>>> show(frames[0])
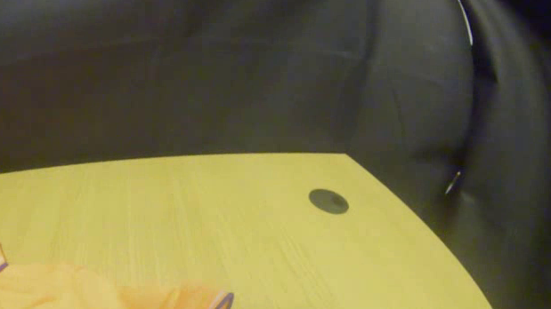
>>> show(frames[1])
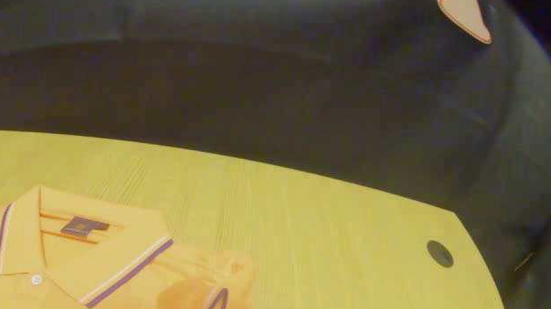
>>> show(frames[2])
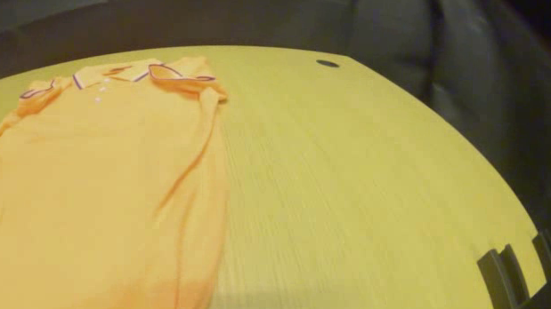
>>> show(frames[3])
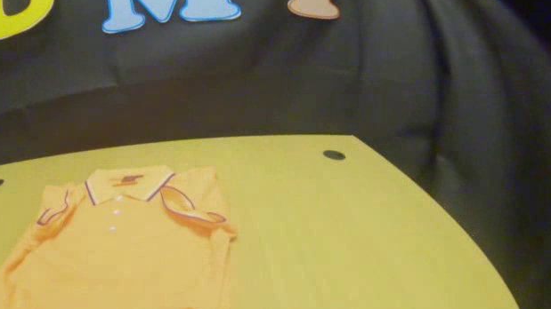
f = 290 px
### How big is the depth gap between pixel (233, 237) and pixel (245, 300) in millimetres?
102mm.

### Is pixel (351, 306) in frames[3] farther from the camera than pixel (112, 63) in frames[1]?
No.

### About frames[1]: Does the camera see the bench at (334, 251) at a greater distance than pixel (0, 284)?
Yes.

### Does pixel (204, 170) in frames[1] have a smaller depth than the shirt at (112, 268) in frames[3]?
No.

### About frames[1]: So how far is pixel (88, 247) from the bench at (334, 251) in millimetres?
248mm.

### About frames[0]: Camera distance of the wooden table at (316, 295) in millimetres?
216mm.

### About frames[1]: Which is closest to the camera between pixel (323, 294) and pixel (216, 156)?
Pixel (323, 294).

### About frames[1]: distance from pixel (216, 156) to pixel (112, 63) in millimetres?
229mm.

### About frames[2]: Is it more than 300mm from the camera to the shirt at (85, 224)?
No.

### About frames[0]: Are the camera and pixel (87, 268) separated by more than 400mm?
No.

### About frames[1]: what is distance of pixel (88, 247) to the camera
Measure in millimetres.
187mm.

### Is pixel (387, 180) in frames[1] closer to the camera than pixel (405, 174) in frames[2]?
No.

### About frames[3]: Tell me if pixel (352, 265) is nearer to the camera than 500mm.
Yes.

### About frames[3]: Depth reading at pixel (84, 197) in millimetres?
422mm.

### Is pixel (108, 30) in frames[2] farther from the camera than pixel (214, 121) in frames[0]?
Yes.

